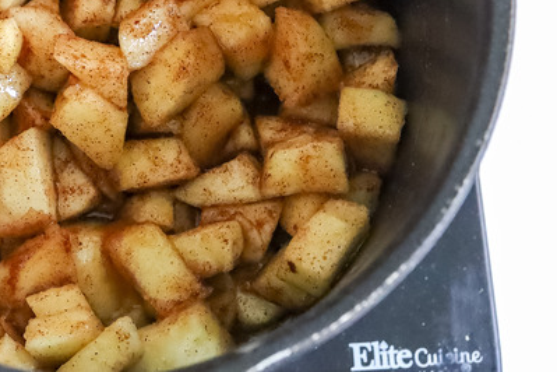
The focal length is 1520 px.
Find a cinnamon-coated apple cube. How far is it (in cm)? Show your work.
Pixel: (314, 255)
Endpoints: (271, 299), (363, 206)
Size in pixels = √((363 − 271)² + (299 − 206)²) = 131 px
Physical size ≈ 2.6 cm
Depth = focal length × physical size ÷ size in pixels = 1520 × 2.6 ÷ 131 = 30.2 cm
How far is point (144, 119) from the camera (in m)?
0.32
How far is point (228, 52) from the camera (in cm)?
31.9
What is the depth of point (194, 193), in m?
0.31
